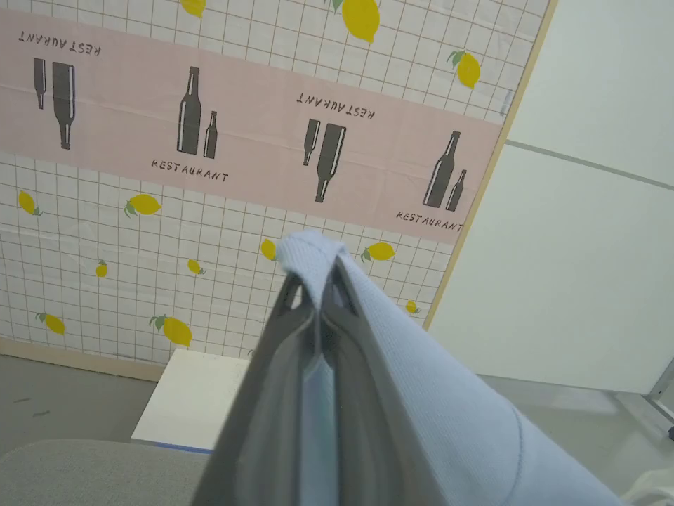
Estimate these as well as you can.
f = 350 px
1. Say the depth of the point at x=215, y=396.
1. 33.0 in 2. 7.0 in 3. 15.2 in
1.
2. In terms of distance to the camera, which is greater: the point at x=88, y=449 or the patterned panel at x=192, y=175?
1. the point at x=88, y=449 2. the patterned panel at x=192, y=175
2.
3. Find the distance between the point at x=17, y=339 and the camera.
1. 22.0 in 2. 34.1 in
2.
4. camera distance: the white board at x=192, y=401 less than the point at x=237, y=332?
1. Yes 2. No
1.
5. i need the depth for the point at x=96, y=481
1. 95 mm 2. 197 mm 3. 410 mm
3.
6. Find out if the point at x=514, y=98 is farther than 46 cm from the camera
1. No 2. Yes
2.
